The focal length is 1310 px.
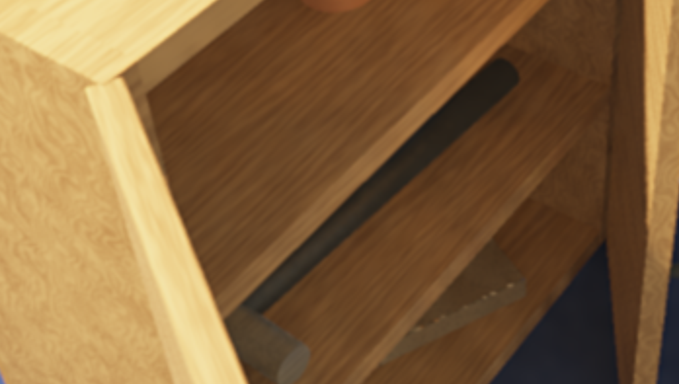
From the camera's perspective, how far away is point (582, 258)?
100.9cm

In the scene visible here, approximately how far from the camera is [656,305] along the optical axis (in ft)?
2.546

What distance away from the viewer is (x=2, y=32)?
1.695 ft

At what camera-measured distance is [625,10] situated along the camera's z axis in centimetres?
84.4

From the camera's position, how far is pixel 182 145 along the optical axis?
0.686 m

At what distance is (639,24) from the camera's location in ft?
2.499

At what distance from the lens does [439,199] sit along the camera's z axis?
0.850 metres

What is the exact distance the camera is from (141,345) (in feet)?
2.073

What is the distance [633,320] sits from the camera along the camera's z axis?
0.829m
